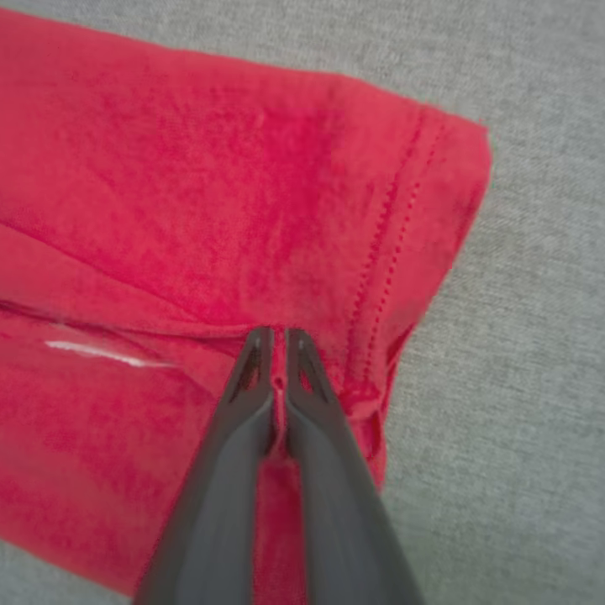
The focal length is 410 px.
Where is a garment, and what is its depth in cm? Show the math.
Pixel: (41, 198)
Edges: (16, 543), (117, 37)
Span in the image = sqrt((117 - 16)^2 + (543 - 37)^2) = 516 px
Physical span: about 14.4 cm
Distance = focal length * physical span / span in the image = 410 * 14.4 / 516 = 11.4 cm
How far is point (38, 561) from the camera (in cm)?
11.5
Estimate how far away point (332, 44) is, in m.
0.121
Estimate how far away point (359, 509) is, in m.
0.059
